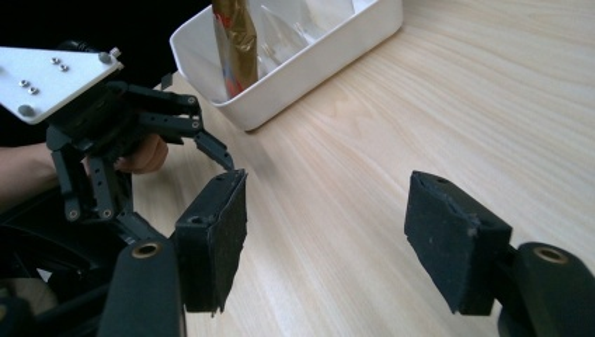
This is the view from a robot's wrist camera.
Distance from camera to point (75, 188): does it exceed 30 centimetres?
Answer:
No
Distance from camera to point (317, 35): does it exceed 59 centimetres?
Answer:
No
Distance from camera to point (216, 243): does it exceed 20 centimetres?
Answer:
No
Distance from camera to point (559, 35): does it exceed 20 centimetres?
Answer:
Yes
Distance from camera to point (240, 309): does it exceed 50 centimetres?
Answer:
No
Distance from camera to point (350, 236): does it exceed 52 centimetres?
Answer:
No
